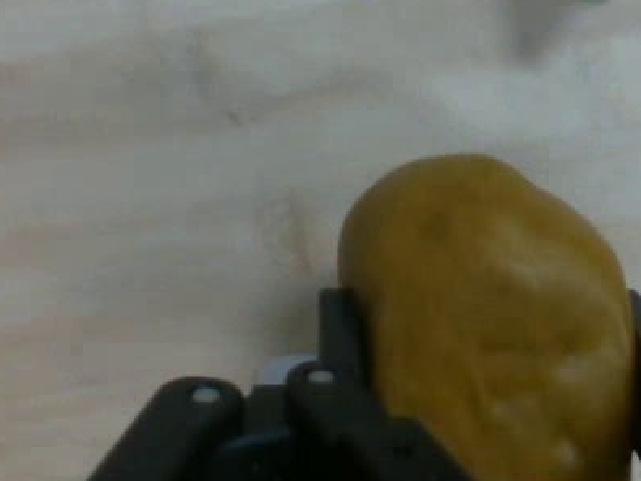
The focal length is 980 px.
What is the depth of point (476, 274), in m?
0.156
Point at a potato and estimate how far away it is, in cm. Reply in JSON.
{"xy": [496, 316], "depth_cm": 15.3}
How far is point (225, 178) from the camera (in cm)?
25.7
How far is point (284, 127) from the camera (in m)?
0.258
